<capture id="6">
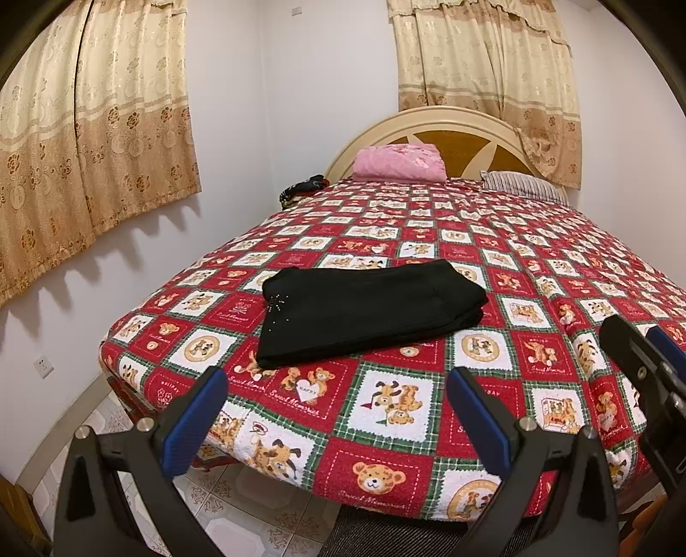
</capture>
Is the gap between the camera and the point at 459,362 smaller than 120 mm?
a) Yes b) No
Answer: b
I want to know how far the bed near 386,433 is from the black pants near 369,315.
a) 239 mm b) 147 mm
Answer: b
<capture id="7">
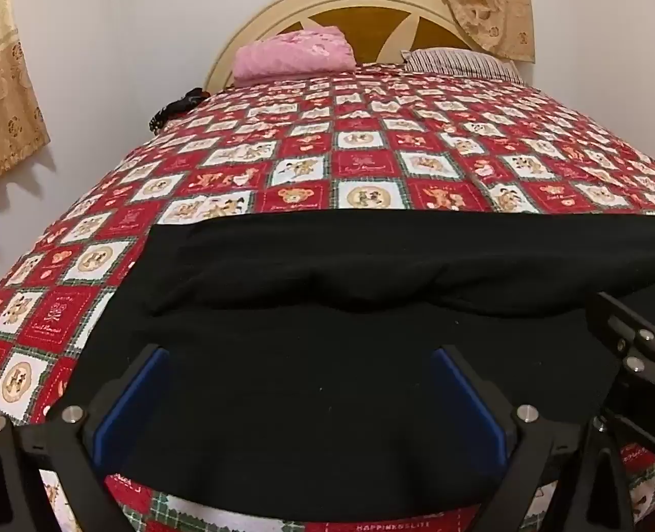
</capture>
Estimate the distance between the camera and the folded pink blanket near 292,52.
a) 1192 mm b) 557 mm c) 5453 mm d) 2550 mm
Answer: a
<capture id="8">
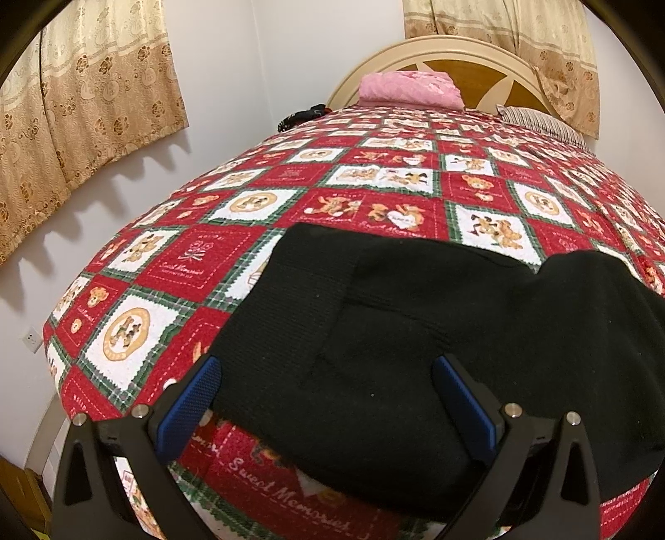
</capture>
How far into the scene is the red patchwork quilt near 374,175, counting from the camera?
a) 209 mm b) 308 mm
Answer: b
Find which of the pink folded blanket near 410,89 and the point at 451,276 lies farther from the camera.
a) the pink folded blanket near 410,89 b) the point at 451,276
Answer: a
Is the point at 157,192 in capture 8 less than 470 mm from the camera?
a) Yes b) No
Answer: b
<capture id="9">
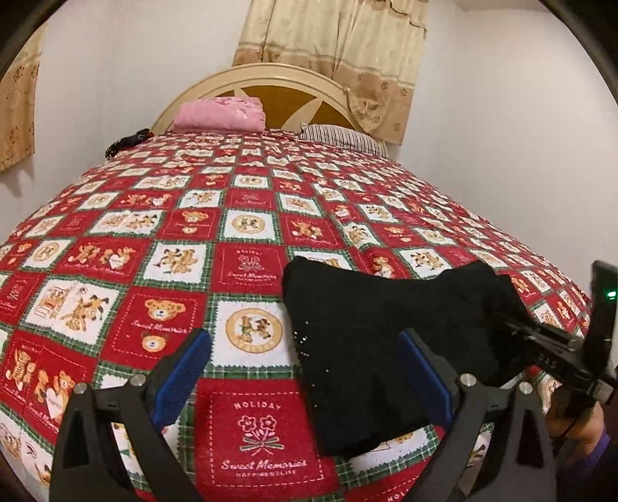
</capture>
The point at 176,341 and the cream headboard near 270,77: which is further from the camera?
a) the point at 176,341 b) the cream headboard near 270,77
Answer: b
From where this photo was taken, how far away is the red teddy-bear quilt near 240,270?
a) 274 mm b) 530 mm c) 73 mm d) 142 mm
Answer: a
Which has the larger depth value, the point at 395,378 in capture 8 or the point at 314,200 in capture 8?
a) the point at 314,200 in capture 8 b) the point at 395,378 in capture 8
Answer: a
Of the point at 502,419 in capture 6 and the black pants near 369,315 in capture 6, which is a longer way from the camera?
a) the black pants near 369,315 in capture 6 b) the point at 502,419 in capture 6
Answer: a
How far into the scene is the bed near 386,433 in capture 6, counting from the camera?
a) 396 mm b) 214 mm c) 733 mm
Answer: b
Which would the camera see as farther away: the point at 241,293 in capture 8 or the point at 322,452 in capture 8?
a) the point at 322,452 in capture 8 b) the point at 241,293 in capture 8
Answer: b
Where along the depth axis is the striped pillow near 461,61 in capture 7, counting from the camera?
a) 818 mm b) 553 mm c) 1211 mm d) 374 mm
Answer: c
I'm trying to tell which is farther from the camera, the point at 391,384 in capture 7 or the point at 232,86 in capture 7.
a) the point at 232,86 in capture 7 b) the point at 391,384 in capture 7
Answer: a
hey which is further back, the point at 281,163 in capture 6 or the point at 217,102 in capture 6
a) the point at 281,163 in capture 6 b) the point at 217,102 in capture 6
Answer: a
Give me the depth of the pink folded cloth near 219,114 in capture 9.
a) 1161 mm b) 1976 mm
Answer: a
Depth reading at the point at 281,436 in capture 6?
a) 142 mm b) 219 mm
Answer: b
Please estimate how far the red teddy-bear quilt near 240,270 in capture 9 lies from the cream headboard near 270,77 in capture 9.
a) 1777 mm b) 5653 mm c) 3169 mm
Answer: a
